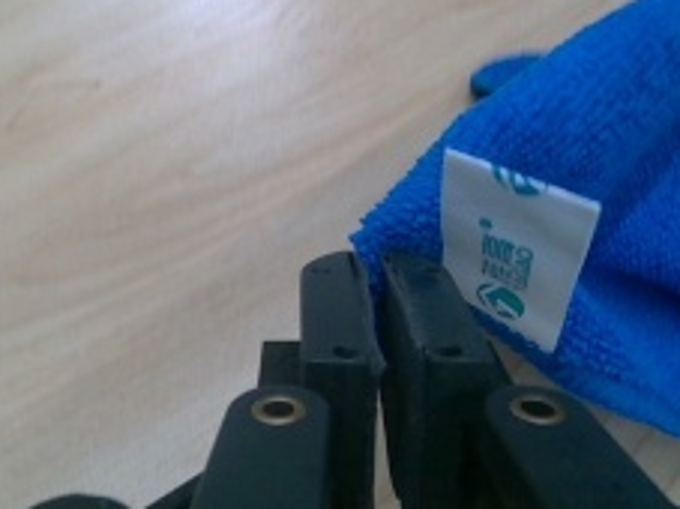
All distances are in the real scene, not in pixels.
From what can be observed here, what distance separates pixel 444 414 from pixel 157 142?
14.4 centimetres

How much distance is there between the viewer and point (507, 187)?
9.4 cm

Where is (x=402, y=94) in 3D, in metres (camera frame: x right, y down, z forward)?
(0.020, -0.051, 0.208)

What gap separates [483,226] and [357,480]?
45 millimetres

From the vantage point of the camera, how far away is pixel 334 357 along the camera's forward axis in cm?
7.8

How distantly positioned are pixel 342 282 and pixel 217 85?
13.0 cm

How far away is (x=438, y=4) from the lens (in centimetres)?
23.4

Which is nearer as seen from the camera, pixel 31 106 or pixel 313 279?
pixel 313 279

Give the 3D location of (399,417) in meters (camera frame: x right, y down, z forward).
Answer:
(0.008, 0.021, 0.084)

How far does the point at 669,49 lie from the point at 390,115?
3.34 inches

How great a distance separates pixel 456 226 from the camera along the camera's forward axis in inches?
4.20

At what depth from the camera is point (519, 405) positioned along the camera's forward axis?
7.1cm

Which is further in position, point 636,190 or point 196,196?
point 196,196

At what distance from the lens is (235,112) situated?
0.659 ft

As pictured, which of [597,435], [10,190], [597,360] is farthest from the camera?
[10,190]

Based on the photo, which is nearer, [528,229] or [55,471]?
[528,229]

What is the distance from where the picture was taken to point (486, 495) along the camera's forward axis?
0.07 meters

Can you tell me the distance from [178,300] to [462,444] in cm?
10.4

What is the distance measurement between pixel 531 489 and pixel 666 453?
0.325 ft

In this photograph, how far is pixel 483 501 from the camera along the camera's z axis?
7.2cm

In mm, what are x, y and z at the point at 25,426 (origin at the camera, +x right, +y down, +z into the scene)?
(-72, 39, 143)

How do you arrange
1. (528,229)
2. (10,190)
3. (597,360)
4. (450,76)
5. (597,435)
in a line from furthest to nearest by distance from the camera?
(450,76) > (10,190) > (597,360) > (528,229) > (597,435)

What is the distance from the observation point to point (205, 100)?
203mm
